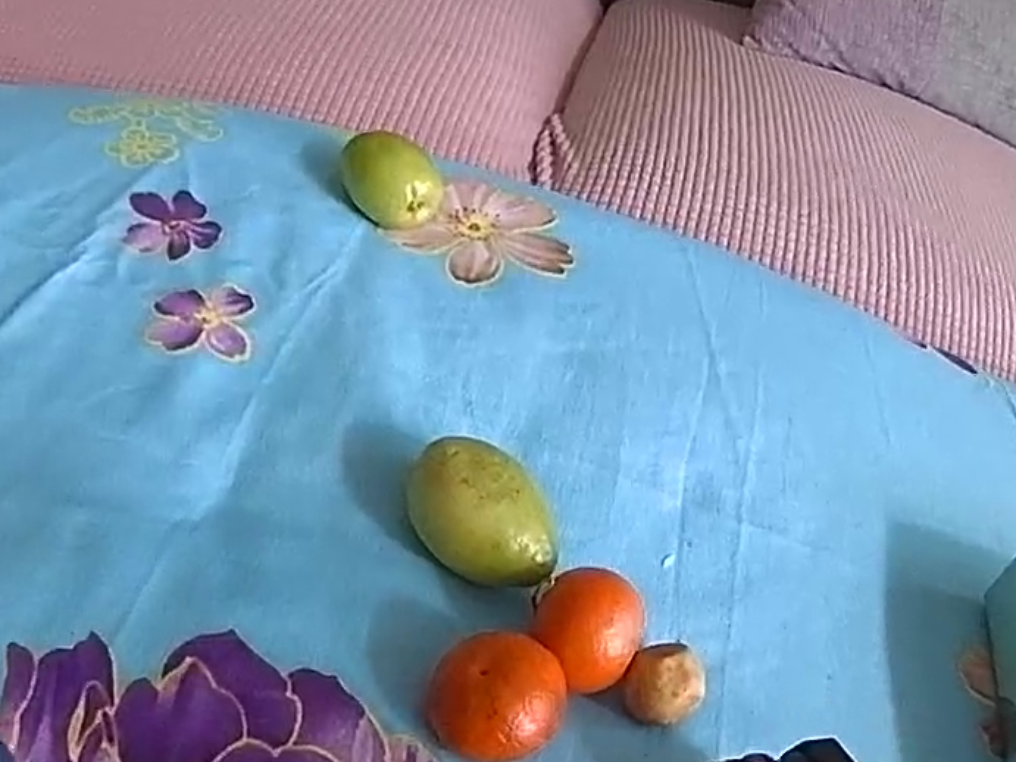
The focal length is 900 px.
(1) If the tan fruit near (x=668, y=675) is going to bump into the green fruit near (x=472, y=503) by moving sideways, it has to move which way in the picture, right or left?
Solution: left
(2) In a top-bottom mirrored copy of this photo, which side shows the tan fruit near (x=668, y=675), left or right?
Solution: right
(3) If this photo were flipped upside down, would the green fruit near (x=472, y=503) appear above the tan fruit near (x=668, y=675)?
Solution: no
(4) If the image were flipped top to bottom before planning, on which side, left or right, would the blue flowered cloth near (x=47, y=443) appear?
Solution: left
